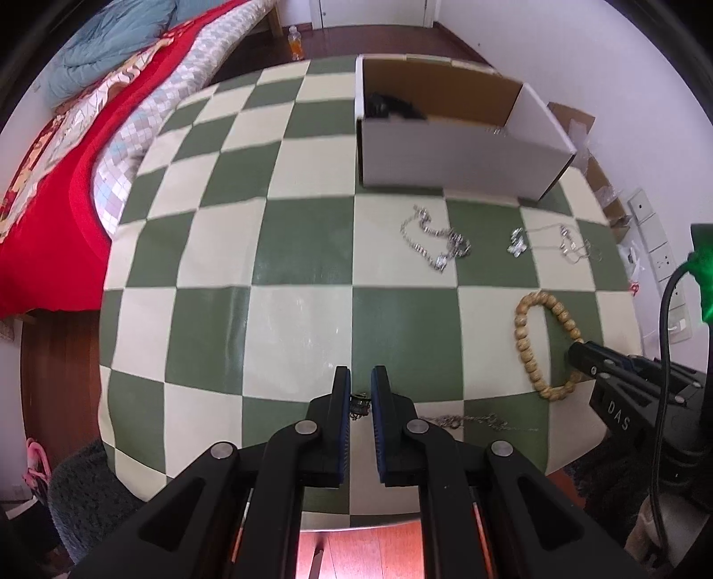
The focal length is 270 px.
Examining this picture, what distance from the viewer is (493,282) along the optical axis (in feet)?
0.61

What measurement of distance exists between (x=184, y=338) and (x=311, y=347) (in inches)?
4.06

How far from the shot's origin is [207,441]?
0.16m

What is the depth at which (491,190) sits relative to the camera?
0.20m

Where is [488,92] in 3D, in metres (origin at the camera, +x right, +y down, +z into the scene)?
(0.135, -0.218, 0.198)

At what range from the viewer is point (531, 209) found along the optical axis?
205 mm

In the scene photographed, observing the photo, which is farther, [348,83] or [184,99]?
[184,99]

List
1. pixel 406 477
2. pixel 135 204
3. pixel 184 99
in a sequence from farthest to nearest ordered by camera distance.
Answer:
pixel 184 99
pixel 135 204
pixel 406 477

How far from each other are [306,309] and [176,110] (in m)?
0.41

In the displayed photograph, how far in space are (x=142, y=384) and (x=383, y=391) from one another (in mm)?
206

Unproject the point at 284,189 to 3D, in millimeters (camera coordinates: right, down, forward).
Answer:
(-63, -96, 214)

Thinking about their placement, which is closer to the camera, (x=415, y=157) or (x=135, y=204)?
(x=415, y=157)

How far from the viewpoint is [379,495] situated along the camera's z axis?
5.74 inches

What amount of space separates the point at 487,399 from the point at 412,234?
13.1cm

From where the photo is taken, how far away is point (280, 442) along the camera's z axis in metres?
0.06

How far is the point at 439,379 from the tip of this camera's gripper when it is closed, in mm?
67

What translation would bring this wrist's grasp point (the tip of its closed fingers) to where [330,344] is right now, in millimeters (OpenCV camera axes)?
(-18, -7, 46)

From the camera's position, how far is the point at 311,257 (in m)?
0.19

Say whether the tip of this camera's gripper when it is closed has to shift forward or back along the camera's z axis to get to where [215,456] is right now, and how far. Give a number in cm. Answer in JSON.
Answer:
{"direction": "back", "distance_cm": 7.5}

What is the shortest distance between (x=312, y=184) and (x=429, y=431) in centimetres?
20.7

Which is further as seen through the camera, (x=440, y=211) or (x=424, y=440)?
(x=440, y=211)

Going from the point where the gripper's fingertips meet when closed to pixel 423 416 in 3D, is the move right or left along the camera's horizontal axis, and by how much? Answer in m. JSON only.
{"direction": "right", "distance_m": 0.042}

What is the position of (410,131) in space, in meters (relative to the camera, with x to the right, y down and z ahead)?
(0.034, -0.113, 0.153)

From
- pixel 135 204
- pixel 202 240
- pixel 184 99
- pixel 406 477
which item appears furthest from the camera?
pixel 184 99

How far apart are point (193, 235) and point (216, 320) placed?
0.09 m

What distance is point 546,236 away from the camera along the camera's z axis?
0.20m

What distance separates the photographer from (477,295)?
18.3 centimetres
